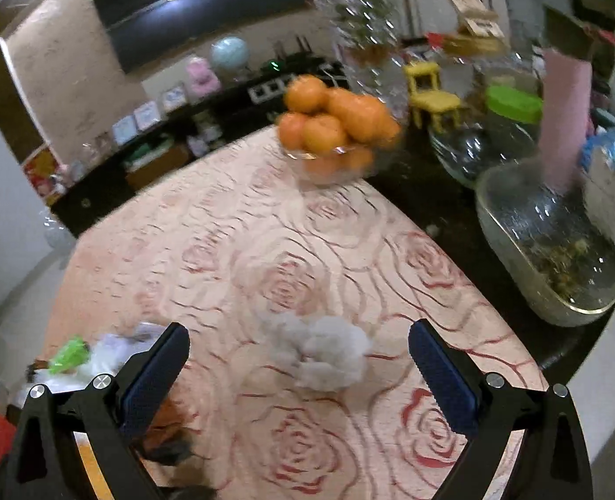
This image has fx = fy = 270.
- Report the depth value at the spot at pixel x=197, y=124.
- around 129.2cm
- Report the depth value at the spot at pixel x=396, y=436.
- around 14.6cm
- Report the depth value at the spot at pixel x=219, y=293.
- around 28.1cm
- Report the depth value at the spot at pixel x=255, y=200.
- around 38.8cm
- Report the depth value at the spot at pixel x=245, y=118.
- around 114.9cm
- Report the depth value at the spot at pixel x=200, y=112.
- around 113.4cm
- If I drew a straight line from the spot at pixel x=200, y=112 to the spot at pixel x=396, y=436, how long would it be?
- around 139.7cm
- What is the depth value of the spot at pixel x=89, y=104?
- around 111.3cm
